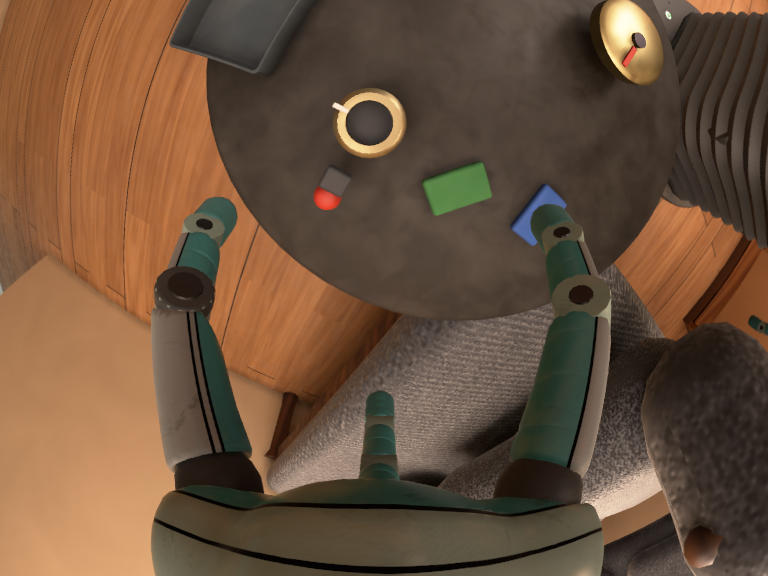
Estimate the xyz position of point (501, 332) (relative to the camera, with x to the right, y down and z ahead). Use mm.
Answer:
(160, 61, 375)

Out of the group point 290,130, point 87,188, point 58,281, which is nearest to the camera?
point 290,130

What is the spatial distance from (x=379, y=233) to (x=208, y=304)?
239mm

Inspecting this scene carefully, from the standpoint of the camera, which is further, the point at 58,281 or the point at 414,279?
the point at 58,281

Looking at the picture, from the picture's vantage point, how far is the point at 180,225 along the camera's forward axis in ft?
2.483

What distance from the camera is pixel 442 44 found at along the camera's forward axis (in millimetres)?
190

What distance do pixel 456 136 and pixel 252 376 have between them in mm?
1222

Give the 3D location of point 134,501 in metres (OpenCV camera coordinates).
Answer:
(-0.799, 0.684, 0.507)

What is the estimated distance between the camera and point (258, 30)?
175 millimetres

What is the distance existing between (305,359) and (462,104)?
1018mm

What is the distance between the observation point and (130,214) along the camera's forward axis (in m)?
0.723

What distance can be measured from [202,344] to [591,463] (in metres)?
0.419

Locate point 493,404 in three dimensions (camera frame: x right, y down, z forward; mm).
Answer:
(197, 210, 473)

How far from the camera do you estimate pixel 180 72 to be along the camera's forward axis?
500 millimetres

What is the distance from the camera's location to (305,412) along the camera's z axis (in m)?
1.189

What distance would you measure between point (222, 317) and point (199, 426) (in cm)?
107.5

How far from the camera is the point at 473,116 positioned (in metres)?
0.226

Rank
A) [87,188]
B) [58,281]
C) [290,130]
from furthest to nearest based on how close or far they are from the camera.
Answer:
1. [58,281]
2. [87,188]
3. [290,130]

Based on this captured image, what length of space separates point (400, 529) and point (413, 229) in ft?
0.933

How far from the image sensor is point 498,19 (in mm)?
169

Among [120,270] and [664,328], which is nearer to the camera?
[120,270]

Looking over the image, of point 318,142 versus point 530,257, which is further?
point 530,257

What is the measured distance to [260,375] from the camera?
1134mm
